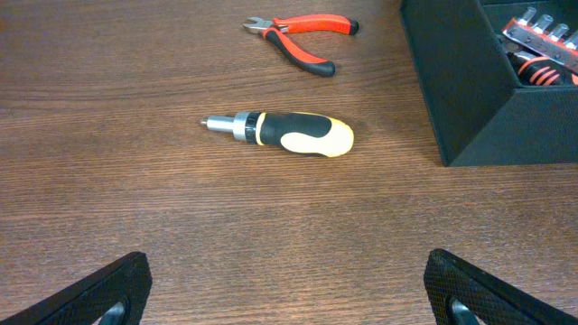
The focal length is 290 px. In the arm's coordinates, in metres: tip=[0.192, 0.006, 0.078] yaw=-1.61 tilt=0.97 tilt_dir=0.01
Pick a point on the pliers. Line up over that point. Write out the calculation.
Pliers: at (312, 23)
Spot straight below the gripper: (298, 295)
Gap right in the image ≈ 0.014 m
Gap up in the image ≈ 0.238 m
Image right, in the arm's axes = (cos(yaw), sin(yaw)) = (cos(-1.61), sin(-1.61)) = (-0.039, -0.999)
Image up, in the arm's axes = (-sin(yaw), cos(yaw)) = (0.999, -0.039)
Move = gap right × image right + gap up × image up = 0.014 × (-0.039, -0.999) + 0.238 × (0.999, -0.039) = (0.237, -0.023) m
Target = tip + move = (0.192, 0.006) + (0.237, -0.023) = (0.429, -0.017) m
Length of the move = √(0.237² + (-0.023)²) = 0.238 m
Already lined up (within 0.02 m)? 0.238 ≥ 0.02, so no
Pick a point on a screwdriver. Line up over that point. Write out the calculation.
Screwdriver: at (308, 134)
Spot straight below the gripper: (298, 295)
Gap right in the image ≈ 0.008 m
Gap up in the image ≈ 0.096 m
Image right, in the arm's axes = (cos(yaw), sin(yaw)) = (cos(-1.61), sin(-1.61)) = (-0.039, -0.999)
Image up, in the arm's axes = (-sin(yaw), cos(yaw)) = (0.999, -0.039)
Move = gap right × image right + gap up × image up = 0.008 × (-0.039, -0.999) + 0.096 × (0.999, -0.039) = (0.096, -0.012) m
Target = tip + move = (0.192, 0.006) + (0.096, -0.012) = (0.288, -0.006) m
Length of the move = √(0.096² + (-0.012)²) = 0.097 m
Already lined up (within 0.02 m)? 0.097 ≥ 0.02, so no
